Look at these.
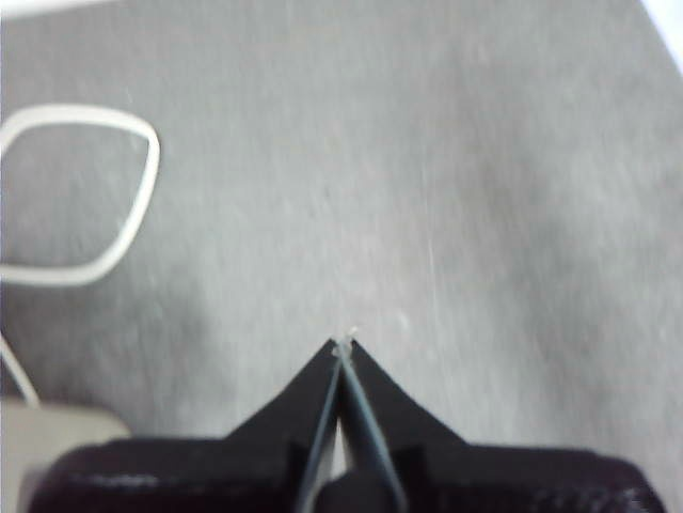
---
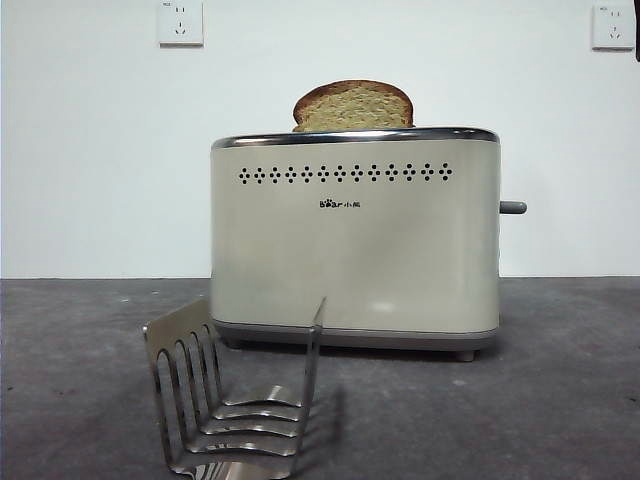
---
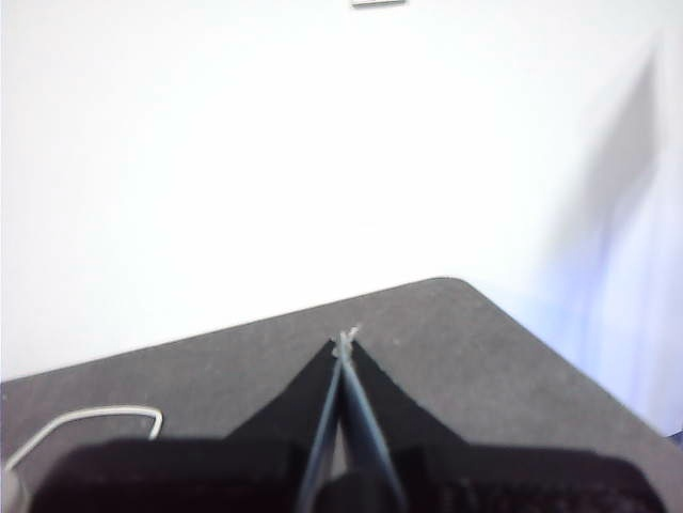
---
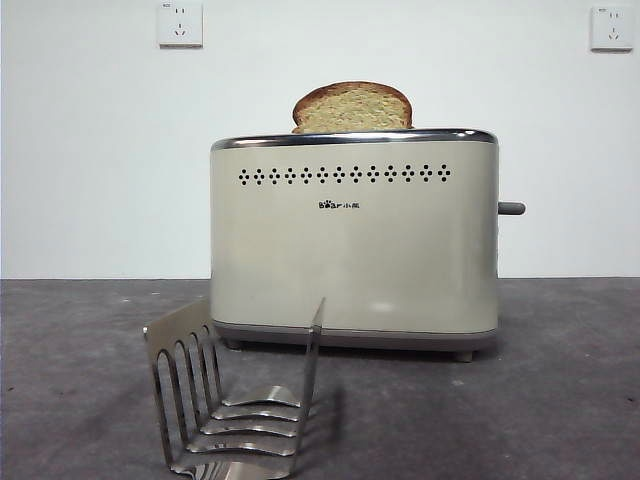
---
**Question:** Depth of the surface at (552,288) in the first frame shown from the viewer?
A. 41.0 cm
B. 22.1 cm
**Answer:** A

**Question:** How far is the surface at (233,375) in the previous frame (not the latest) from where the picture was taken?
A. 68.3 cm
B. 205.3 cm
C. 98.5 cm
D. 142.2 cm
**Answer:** A

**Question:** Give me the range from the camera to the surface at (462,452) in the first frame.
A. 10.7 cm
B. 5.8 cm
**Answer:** B

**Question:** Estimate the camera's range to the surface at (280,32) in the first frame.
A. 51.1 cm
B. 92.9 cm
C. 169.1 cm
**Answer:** A

